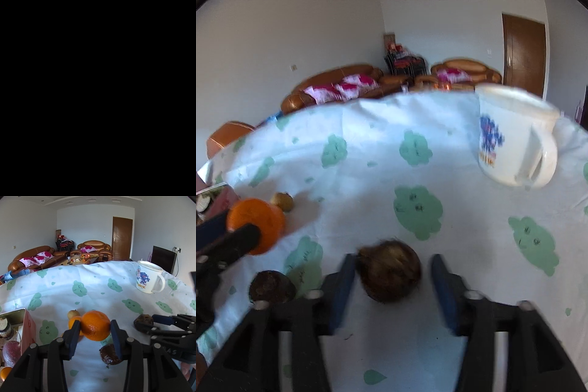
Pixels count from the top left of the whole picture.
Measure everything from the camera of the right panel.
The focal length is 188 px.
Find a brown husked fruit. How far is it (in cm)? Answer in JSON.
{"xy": [390, 270], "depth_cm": 10.7}
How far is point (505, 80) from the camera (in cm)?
255.8
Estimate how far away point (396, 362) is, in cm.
8.9
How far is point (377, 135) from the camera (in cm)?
26.2
